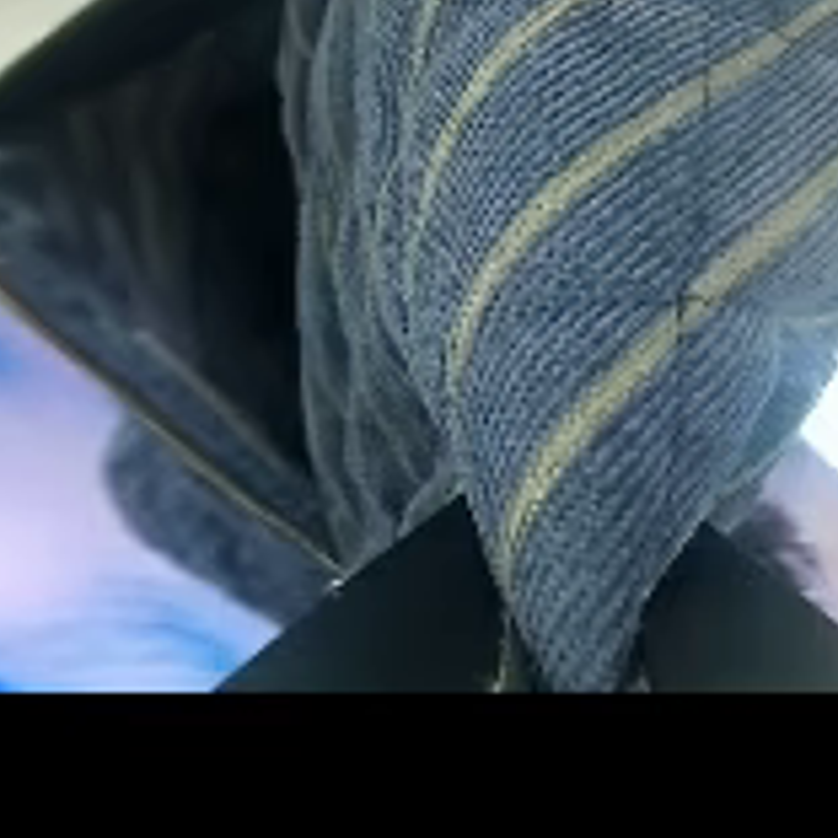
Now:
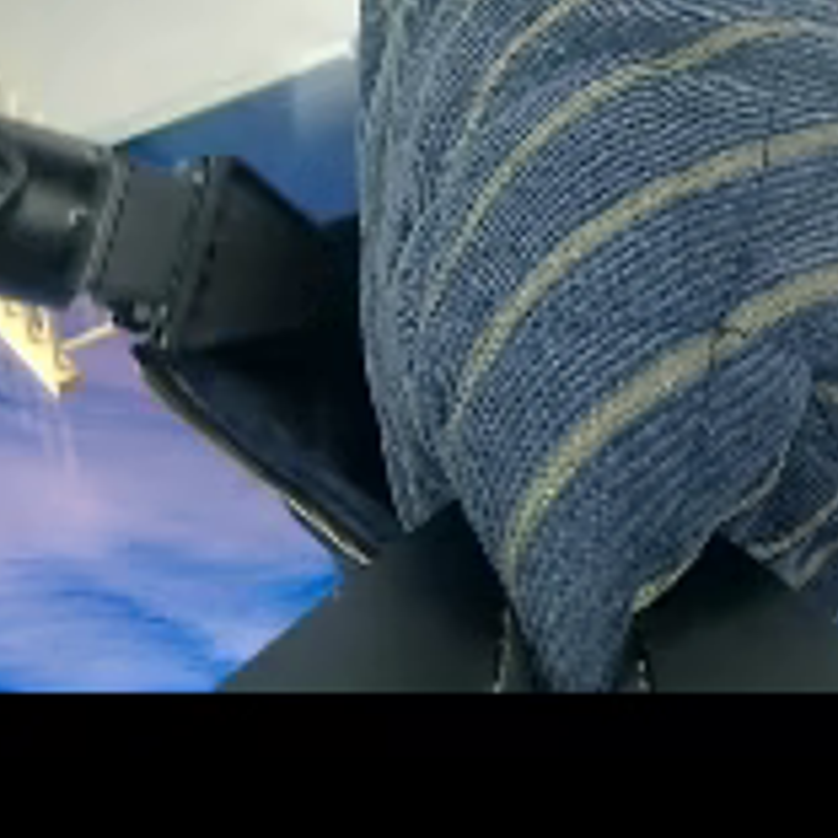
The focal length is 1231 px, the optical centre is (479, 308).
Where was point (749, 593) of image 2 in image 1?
on the gripper
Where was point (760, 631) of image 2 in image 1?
on the gripper
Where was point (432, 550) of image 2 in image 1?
on the gripper
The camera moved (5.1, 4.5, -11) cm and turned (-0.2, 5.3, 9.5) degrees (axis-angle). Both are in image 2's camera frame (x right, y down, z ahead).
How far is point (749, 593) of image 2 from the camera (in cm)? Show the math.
In image 1: it moves with the camera, so can't triangulate
Depth by eye ≈ 12.1 cm
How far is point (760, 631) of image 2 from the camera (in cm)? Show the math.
In image 1: it moves with the camera, so can't triangulate
Depth by eye ≈ 11.3 cm
